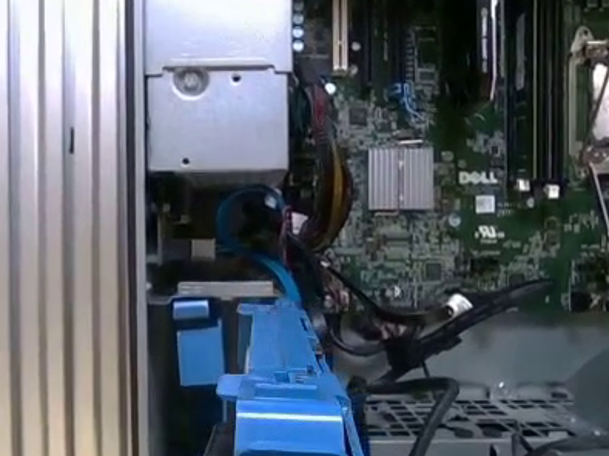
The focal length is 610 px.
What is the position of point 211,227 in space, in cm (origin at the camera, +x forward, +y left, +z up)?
(34.9, 5.4, 0.0)

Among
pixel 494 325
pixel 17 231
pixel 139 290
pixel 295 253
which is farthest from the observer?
pixel 494 325

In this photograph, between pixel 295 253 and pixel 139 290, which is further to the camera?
pixel 295 253

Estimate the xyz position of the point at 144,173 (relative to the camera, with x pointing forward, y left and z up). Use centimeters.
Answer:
(26.3, 7.0, 2.4)

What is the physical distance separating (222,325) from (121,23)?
25.8cm

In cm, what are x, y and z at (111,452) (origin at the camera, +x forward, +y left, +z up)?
(41.8, 13.8, -16.2)

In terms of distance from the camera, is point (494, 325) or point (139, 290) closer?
point (139, 290)

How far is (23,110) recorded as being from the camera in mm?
418

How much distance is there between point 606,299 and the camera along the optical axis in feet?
1.44

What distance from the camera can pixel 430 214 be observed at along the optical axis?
42.7 cm

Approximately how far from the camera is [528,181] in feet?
1.35

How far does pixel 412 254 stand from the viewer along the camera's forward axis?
0.43 m

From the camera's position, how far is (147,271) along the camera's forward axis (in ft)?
0.92

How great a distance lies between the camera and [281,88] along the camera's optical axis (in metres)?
0.27

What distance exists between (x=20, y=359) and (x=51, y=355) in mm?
23

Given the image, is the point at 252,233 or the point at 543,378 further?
the point at 543,378

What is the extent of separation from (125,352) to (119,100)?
0.592 ft

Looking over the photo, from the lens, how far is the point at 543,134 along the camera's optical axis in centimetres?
41.8

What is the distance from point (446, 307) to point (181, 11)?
261mm

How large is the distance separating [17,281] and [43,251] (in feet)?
0.09

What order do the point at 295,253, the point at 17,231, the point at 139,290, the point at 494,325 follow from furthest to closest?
1. the point at 494,325
2. the point at 17,231
3. the point at 295,253
4. the point at 139,290

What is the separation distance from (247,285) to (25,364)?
0.23 metres

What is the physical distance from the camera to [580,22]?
43.7 cm
